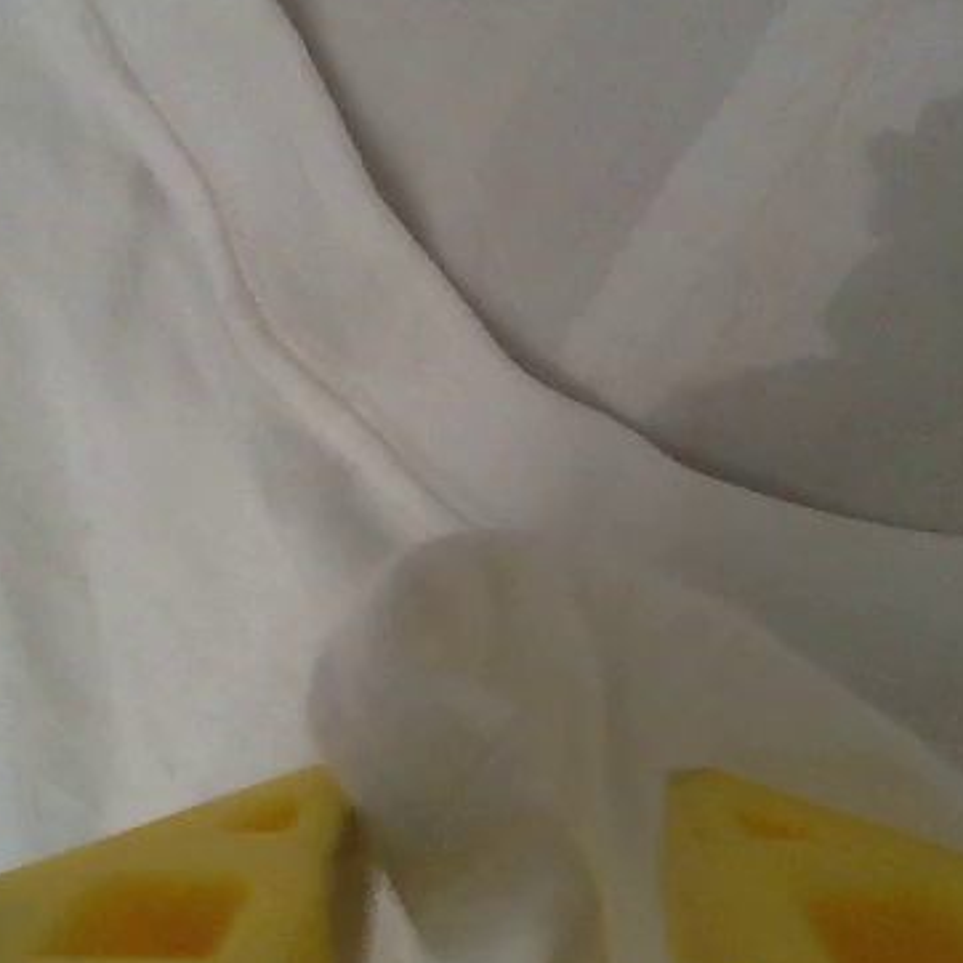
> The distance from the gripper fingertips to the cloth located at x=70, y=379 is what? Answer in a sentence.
Measured from the fingertips, the cloth located at x=70, y=379 is 0.105 m away.
